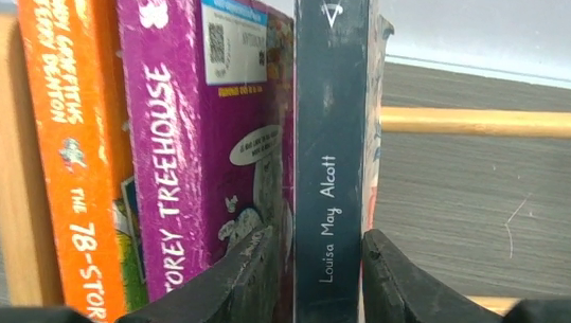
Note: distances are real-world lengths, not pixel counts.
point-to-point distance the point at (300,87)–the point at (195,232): 5.6 cm.
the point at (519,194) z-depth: 36.0 cm.
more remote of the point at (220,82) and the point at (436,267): The point at (436,267).
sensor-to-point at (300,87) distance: 12.5 cm.
